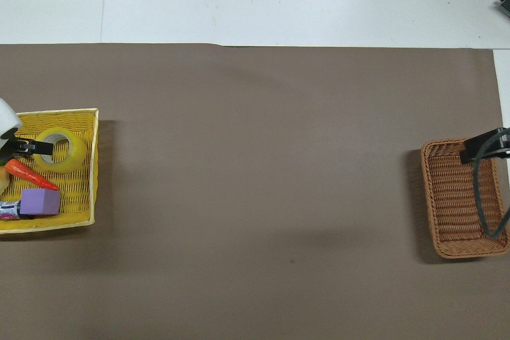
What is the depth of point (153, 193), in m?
0.868
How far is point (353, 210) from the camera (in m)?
0.870
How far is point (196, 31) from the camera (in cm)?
93.8
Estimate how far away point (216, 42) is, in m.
0.931
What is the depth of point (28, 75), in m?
0.923
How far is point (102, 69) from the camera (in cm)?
92.1
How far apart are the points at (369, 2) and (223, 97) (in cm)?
52.7
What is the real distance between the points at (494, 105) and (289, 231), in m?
0.687
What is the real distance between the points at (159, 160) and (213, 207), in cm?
19.7
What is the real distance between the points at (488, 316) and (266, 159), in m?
0.702
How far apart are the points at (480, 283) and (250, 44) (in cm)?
89.6
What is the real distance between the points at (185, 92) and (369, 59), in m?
0.535
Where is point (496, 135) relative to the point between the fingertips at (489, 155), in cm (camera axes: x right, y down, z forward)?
-6.7, -2.1, -9.7
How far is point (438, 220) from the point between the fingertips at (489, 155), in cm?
37.0
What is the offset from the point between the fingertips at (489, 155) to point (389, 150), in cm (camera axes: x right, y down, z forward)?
2.1, -3.0, 38.1
